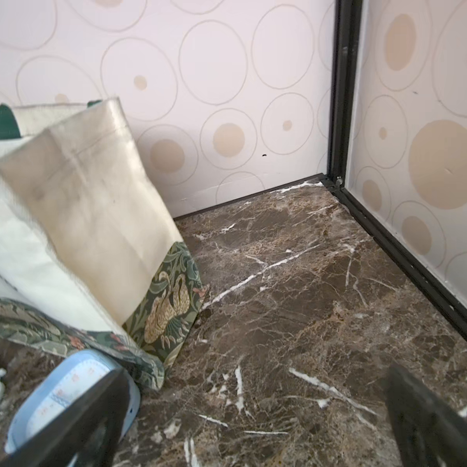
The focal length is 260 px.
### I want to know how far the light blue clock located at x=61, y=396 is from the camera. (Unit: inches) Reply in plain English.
About 9.8 inches from the camera.

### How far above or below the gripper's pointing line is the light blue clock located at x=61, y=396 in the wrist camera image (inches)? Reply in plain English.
Moving 6.1 inches down aligns it.

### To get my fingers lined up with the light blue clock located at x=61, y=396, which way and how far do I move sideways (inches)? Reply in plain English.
Something like 7.4 inches left.

